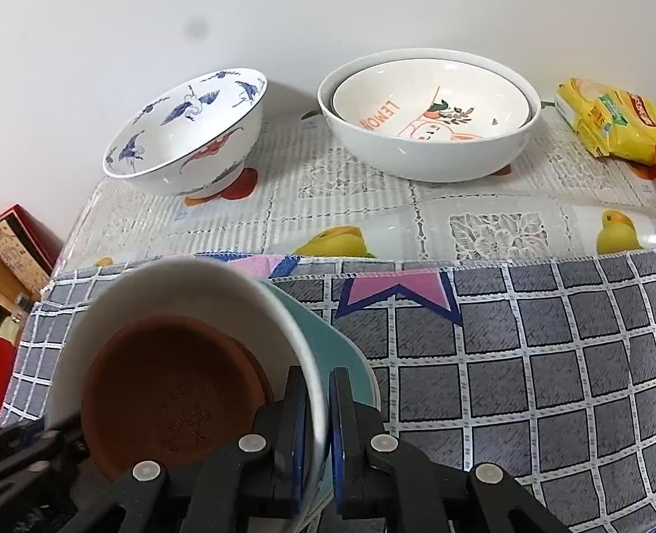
Tell me how far into the scene the brown saucers at (173, 389) sits, measured from the camera.
(A) 170 mm
(B) 58 mm
(C) 83 mm
(D) 119 mm
(D)
Is point (269, 409) less than 210 mm from the camera?
(A) Yes
(B) No
(A)
What's the camera depth reading for the white plate at (177, 278)?
(A) 125 mm
(B) 200 mm
(A)
